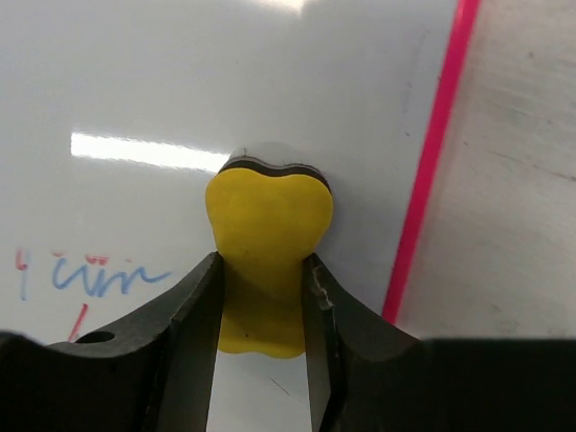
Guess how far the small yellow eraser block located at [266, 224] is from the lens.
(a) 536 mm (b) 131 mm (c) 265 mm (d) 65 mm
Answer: b
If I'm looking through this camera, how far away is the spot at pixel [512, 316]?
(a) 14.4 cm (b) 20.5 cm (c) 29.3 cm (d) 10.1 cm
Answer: a
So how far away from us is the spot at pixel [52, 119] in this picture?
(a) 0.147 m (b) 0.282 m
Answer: a
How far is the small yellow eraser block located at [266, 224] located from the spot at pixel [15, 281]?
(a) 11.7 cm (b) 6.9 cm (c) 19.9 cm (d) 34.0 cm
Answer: a
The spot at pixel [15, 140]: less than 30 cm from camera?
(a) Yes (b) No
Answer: a
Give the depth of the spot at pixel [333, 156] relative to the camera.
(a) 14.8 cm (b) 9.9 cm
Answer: a
